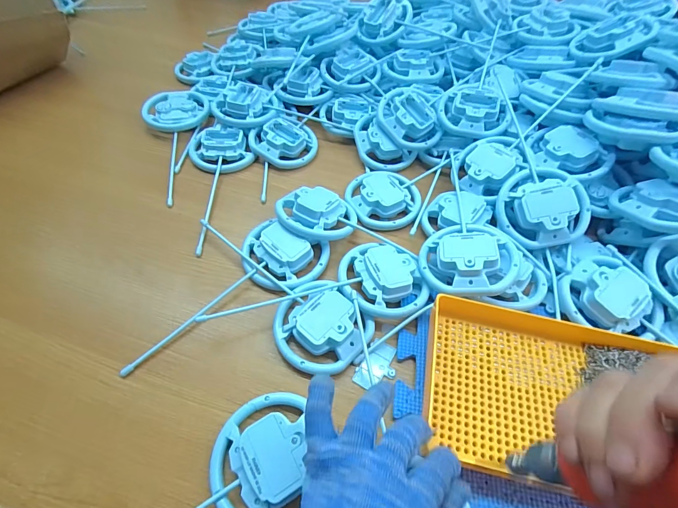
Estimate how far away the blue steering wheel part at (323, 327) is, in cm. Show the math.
Edge pixels: (282, 302), (351, 364)
Actual size ~ 9.6 cm
Apparent size = sqrt((351 - 282)**2 + (364 - 302)**2) = 93 px
Focal length ~ 350 px
Distance from the camera = focal length * actual size / apparent size = 350 * 9.6 / 93 = 36.1 cm
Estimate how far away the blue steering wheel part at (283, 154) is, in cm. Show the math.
Edge pixels: (260, 196), (318, 144)
Actual size ~ 11.6 cm
Apparent size = sqrt((318 - 260)**2 + (196 - 144)**2) = 78 px
Distance from the camera = focal length * actual size / apparent size = 350 * 11.6 / 78 = 52.1 cm
